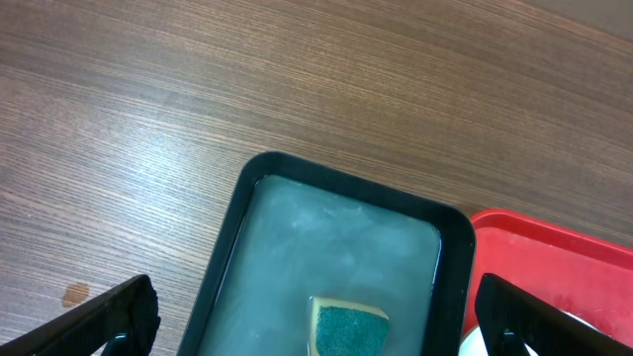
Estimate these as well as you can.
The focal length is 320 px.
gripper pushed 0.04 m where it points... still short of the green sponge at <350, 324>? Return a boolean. true
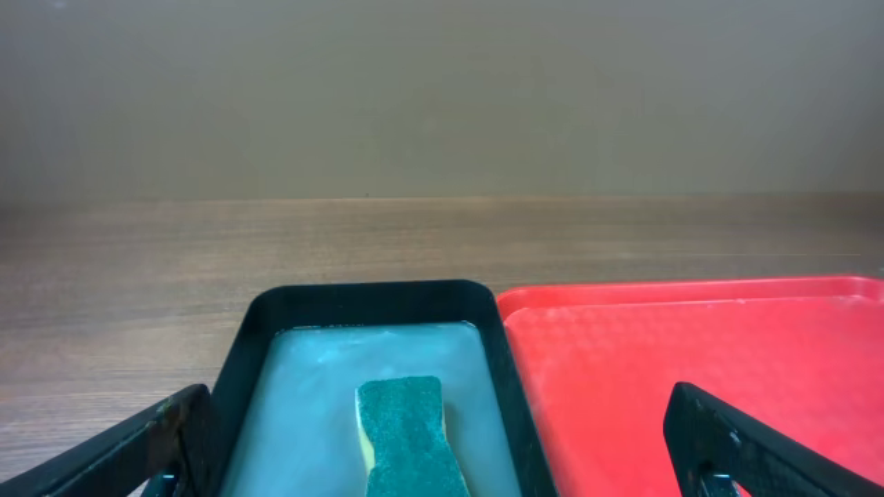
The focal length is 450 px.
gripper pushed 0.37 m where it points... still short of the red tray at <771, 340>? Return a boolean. false
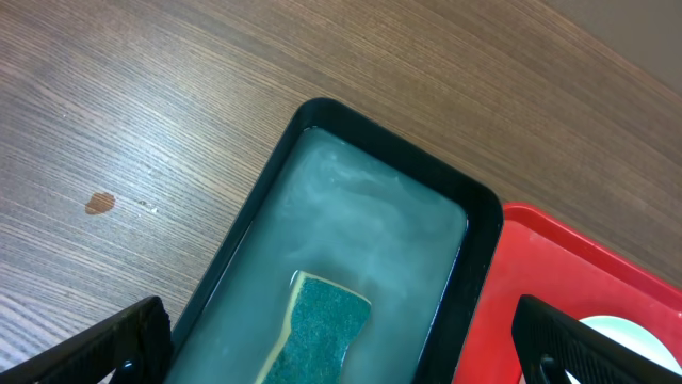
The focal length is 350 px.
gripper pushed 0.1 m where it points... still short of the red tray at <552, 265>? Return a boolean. true
